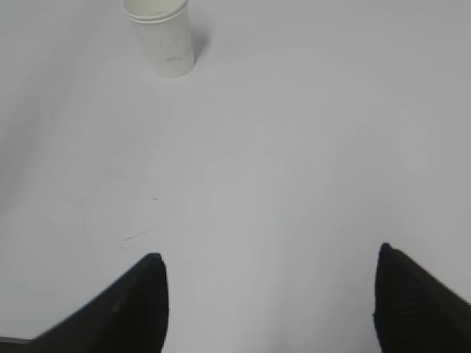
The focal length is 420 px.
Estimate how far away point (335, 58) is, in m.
0.52
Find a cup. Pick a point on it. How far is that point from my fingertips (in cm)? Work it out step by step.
Where the fingertips would meet: at (271, 277), depth ≈ 12.1 cm
Cup: at (159, 21), depth ≈ 44.4 cm
Ahead = object depth − fingertip depth = 44.4 − 12.1 = 32.3 cm
Right of the fingertips ≈ -12.0 cm
Down from the fingertips ≈ -20.2 cm
Total distance = √(ahead² + right² + down²) = √(32.3² + (-12.0)² + (-20.2)²) = 39.9 cm
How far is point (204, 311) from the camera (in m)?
0.34
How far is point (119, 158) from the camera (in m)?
0.44
